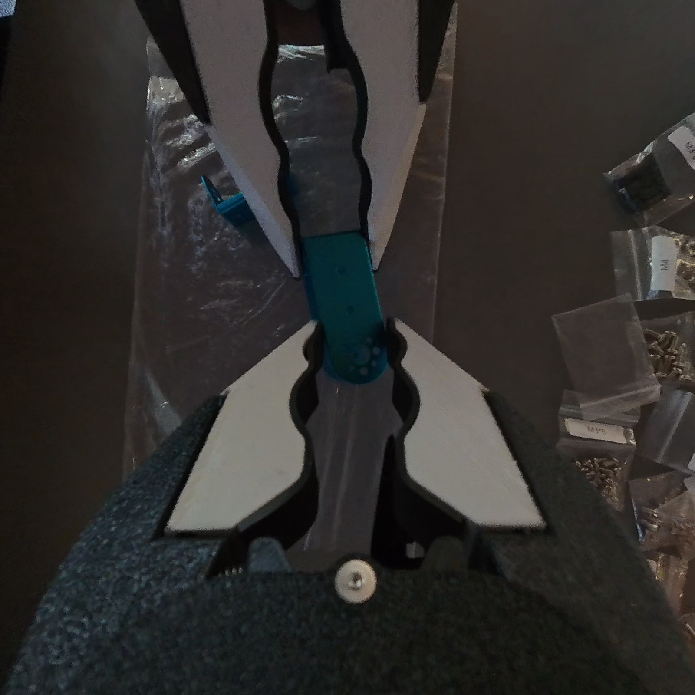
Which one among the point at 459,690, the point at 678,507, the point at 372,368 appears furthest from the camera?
the point at 678,507

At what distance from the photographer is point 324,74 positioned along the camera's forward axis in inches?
8.12

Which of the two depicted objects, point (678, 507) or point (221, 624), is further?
point (678, 507)

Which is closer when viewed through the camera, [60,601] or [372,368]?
[60,601]

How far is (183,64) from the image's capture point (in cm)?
11.4

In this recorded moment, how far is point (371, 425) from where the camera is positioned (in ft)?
0.650

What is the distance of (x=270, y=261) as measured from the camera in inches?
8.13

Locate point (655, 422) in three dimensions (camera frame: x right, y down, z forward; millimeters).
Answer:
(168, 41, 182)

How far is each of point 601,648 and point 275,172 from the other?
147mm

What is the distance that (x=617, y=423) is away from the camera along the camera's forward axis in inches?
7.26

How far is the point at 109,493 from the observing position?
0.693 ft

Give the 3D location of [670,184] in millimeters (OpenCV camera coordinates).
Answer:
(174, -86, 184)

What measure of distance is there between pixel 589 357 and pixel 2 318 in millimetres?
343

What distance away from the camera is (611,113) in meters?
0.191

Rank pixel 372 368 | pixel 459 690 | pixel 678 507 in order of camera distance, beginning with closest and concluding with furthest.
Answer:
1. pixel 459 690
2. pixel 372 368
3. pixel 678 507

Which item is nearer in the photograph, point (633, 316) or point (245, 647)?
point (245, 647)

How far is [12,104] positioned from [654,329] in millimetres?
394

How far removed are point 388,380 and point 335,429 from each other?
0.042 meters

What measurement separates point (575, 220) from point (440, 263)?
77 millimetres

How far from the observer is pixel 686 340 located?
181mm

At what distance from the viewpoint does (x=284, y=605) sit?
0.048 meters

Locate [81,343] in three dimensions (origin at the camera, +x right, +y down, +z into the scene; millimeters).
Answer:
(-158, -1, 216)

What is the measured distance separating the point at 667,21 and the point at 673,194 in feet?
0.314
